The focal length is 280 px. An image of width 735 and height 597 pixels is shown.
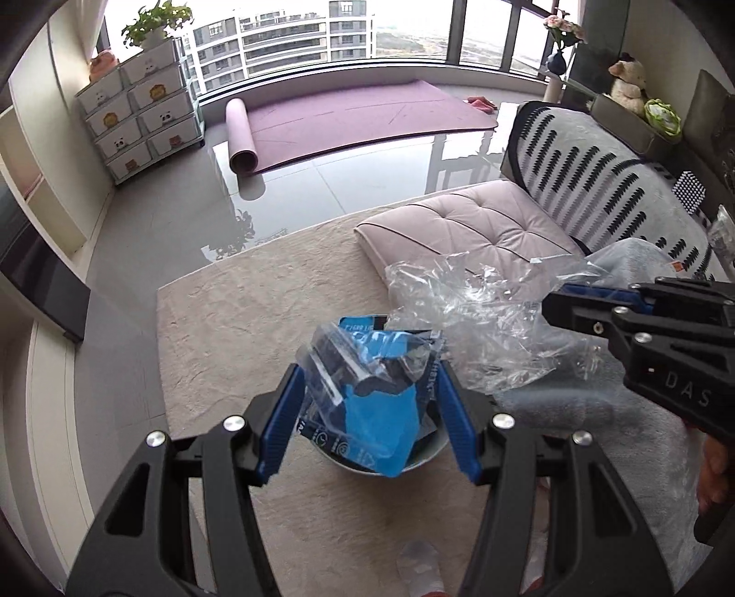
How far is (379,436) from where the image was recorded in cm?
10.0

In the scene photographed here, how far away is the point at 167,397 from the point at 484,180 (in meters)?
1.37

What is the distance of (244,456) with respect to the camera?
0.210ft

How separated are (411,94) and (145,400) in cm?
225.1

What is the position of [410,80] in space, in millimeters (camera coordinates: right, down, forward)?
(338, -1802, 1807)

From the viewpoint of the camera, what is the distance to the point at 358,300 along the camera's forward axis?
29.01 inches

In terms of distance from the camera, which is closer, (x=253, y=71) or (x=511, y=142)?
(x=511, y=142)

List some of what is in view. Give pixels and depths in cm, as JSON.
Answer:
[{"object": "bin", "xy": [427, 453], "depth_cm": 32.4}, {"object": "beige rug", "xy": [239, 331], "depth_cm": 68.4}, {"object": "blue packet", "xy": [377, 391], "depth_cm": 11.3}]

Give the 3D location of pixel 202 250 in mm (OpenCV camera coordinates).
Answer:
(-583, -168, 855)

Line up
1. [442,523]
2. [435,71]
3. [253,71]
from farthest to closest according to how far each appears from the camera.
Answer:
[435,71] → [253,71] → [442,523]

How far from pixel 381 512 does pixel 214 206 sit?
116.4 cm

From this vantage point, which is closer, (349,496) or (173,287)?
(349,496)

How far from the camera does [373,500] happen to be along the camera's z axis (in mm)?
486

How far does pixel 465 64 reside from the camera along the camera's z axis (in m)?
1.91

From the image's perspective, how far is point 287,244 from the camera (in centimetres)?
84.2

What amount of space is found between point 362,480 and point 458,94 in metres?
2.54

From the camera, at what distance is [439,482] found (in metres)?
0.50

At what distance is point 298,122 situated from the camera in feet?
4.36
